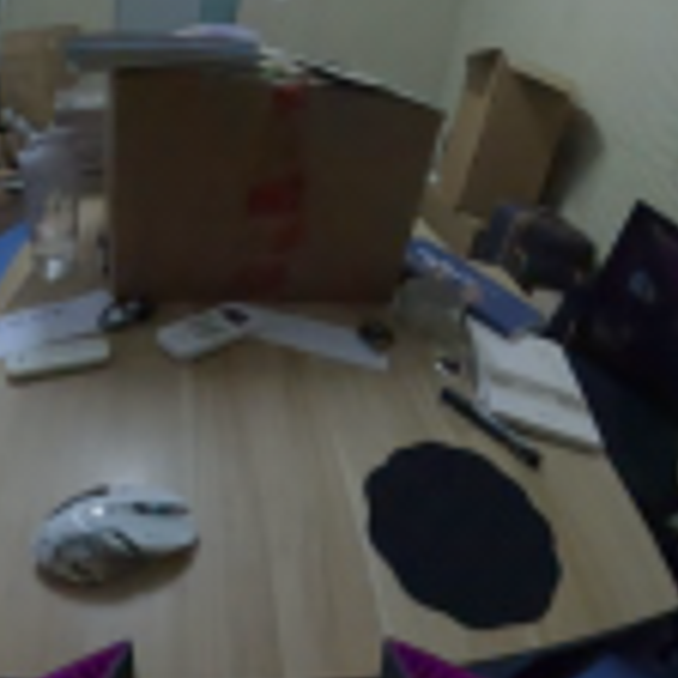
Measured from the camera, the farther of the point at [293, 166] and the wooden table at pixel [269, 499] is the point at [293, 166].
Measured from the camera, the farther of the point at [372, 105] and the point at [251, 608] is the point at [372, 105].
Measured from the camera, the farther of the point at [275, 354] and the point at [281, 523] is the point at [275, 354].
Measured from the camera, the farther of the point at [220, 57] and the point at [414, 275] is the point at [414, 275].
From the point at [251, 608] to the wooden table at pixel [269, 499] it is 11.0cm.
